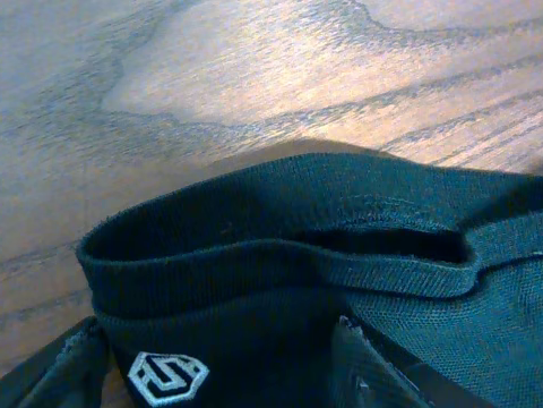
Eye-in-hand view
[request] If this photo were rotated 360 degrees, which side would the white logo be on, right or left? Return JSON.
[reply] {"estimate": "left"}
[request] To move the white logo farther from the middle of the picture, which way would it have to go, right or left? Return JSON.
[reply] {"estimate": "left"}
